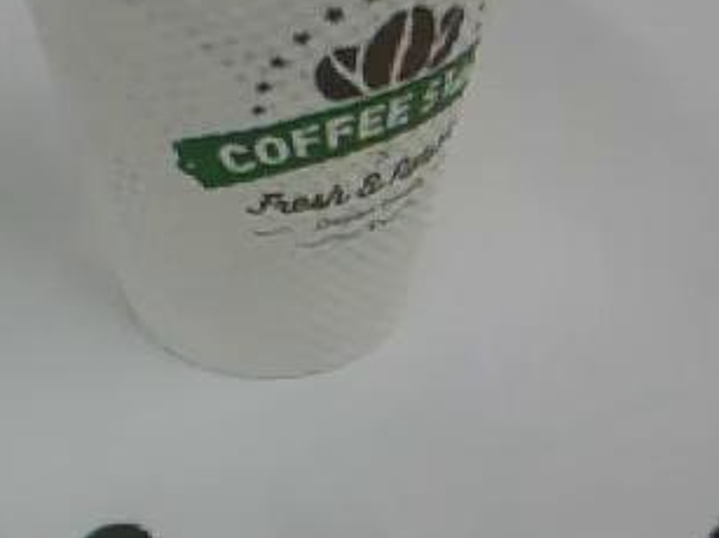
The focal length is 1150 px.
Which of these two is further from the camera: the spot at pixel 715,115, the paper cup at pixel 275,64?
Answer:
the spot at pixel 715,115
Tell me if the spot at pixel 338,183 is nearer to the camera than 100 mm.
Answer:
no
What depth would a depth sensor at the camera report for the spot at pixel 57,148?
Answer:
roughly 257 mm
